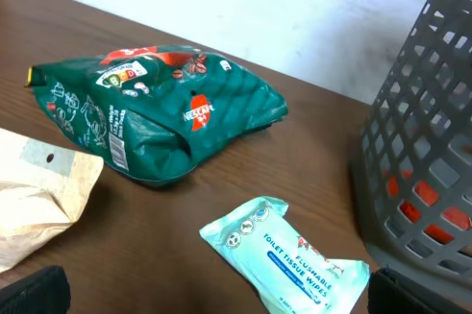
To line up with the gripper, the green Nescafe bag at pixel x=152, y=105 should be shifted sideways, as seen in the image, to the right.
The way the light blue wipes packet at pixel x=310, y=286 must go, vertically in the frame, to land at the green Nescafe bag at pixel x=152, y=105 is up.
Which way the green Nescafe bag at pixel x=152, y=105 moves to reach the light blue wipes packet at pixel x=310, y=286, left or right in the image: right.
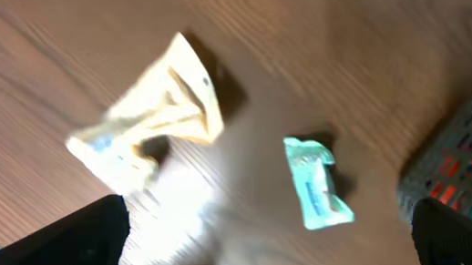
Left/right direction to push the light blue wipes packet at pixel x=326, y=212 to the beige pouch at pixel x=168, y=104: left.
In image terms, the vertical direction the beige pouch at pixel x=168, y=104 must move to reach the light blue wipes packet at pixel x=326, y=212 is down.
